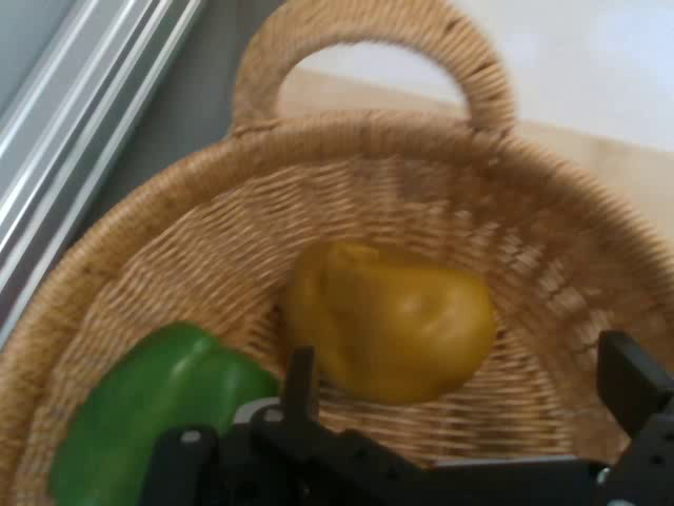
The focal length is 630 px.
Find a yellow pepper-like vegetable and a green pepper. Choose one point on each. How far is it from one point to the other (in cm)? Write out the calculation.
Yellow pepper-like vegetable: pixel (390, 320), depth ≈ 23.5 cm
Green pepper: pixel (147, 415), depth ≈ 21.6 cm
Offset in the image plane ≈ 8.8 cm
Depth offset = 23.5 - 21.6 = 1.9 cm
Total distance = √(offset in the image plane² + depth offset²) = √(8.8² + 1.9²) = 9.0 cm
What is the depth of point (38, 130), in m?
0.372
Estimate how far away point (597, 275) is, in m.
0.235
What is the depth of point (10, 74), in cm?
37.8
